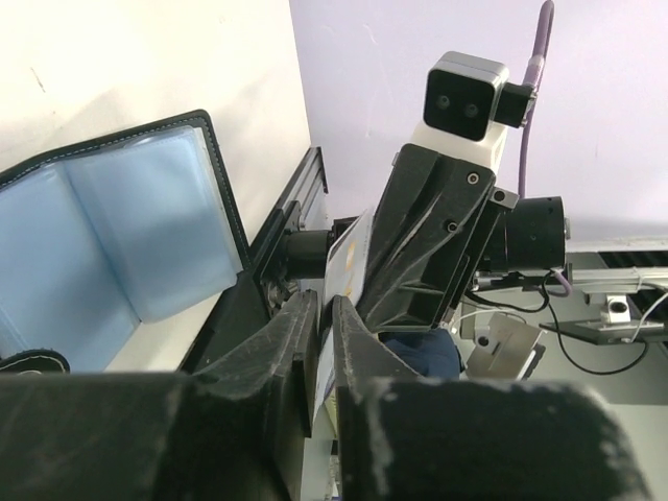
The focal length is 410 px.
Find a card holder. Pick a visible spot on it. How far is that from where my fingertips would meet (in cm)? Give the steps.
Where the fingertips would meet: at (325, 298), depth ≈ 15.0 cm
Card holder: at (121, 232), depth ≈ 20.6 cm
Ahead = object depth - fingertip depth = 20.6 - 15.0 = 5.6 cm
Right of the fingertips ≈ -10.6 cm
Down from the fingertips ≈ -2.7 cm
Total distance = √(ahead² + right² + down²) = √(5.6² + (-10.6)² + (-2.7)²) = 12.3 cm
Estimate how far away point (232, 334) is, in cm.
37.0
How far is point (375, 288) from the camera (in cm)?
20.0
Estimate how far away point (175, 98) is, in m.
0.29
